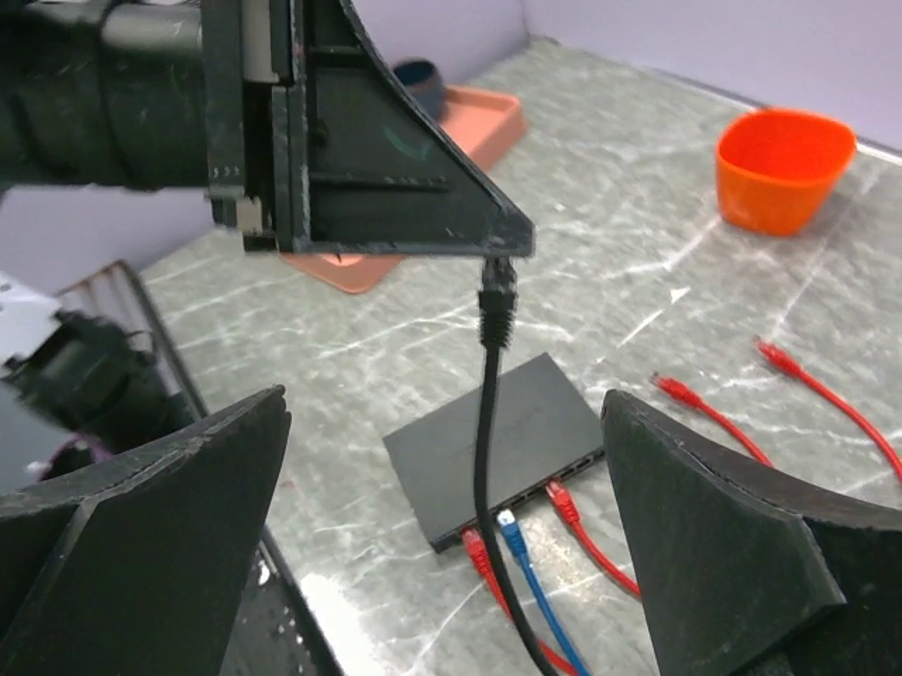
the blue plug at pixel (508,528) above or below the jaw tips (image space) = Below.
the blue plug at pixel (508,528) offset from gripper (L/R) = Right 38 mm.
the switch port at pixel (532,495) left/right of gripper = Right.
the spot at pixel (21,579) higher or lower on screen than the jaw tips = Lower.
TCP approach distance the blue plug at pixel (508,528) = 68 mm.
